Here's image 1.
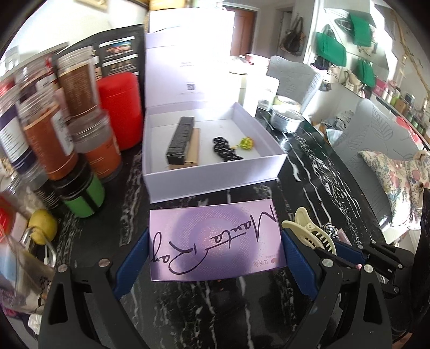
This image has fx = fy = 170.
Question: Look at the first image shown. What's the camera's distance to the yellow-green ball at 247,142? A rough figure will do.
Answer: 13 inches

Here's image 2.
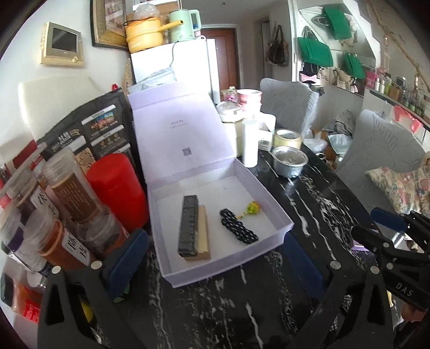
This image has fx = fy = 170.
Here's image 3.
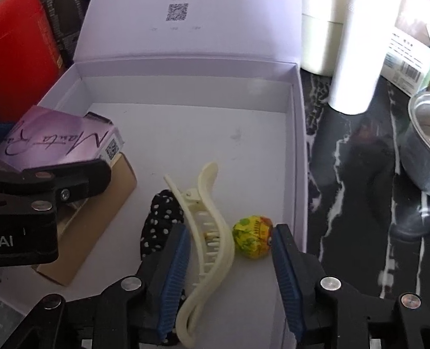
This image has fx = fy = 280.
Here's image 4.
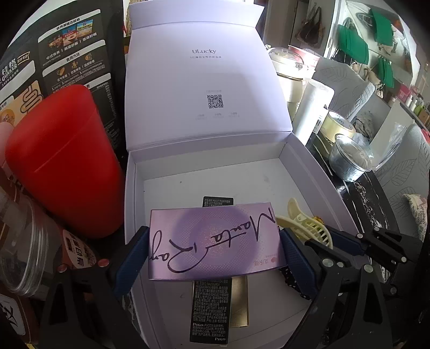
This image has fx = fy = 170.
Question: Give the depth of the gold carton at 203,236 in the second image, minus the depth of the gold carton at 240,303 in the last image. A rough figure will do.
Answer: 6 inches

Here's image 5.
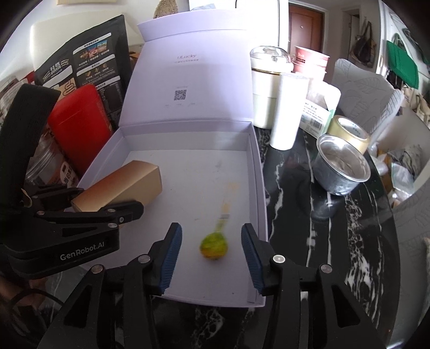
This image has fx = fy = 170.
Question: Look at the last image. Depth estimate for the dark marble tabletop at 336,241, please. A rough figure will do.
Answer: 6 inches

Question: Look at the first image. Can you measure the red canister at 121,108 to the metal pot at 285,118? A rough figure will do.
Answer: 15 inches

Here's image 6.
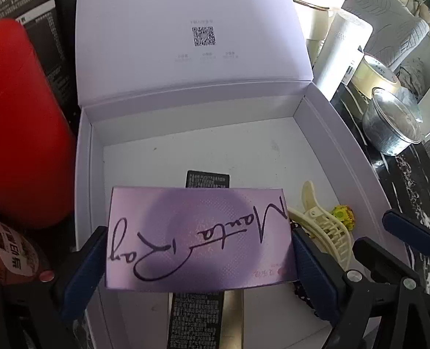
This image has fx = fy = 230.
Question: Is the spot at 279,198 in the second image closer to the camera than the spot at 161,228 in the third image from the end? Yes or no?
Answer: no

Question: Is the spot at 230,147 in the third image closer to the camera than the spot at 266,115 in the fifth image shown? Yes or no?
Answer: yes

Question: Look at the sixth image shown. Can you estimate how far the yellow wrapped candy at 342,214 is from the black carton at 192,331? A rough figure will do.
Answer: 6 inches

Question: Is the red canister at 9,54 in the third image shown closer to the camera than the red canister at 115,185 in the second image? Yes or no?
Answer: yes

